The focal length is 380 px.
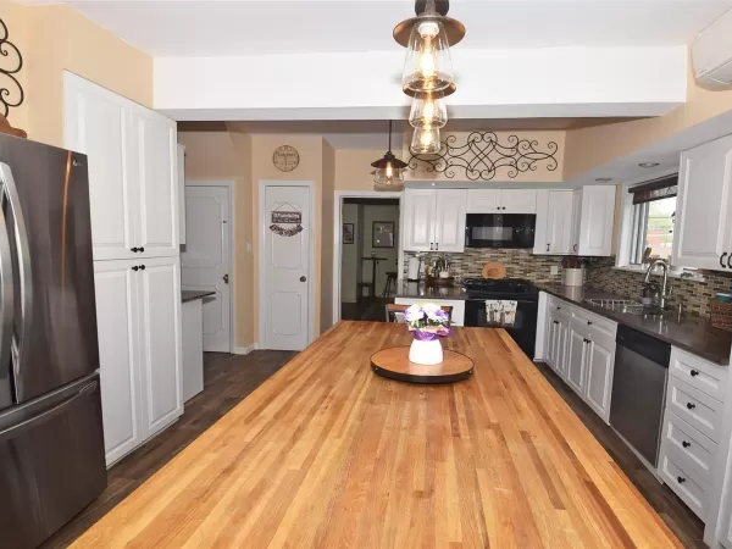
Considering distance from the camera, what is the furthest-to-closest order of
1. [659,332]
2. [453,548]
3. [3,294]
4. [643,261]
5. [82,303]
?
[643,261] → [659,332] → [82,303] → [3,294] → [453,548]

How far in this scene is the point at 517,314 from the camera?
403 centimetres

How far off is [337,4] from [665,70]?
1805 mm

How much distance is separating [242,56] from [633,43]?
2242 millimetres

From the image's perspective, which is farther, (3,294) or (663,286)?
(663,286)

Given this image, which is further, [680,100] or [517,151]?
[517,151]

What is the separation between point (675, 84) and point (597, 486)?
7.32 feet

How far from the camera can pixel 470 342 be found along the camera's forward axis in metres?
2.21

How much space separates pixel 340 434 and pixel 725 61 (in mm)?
2187

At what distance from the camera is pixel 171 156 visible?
268 centimetres

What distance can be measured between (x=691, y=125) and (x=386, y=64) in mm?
1719

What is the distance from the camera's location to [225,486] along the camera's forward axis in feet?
3.00

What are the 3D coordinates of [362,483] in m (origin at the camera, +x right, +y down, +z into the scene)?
(-0.01, 0.51, 0.93)

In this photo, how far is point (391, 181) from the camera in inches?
105

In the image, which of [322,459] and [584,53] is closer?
[322,459]

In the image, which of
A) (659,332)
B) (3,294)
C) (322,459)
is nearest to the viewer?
(322,459)

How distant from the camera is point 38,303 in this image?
159 cm

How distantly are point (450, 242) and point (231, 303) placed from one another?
106 inches

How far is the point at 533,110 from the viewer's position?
2.26 metres

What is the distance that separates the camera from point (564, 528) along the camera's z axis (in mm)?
784

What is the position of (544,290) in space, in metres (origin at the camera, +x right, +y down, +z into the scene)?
(1.93, 0.18, 4.01)

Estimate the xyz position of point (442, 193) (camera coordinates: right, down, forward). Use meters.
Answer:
(0.89, -0.94, 4.35)

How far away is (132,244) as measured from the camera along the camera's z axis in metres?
2.32
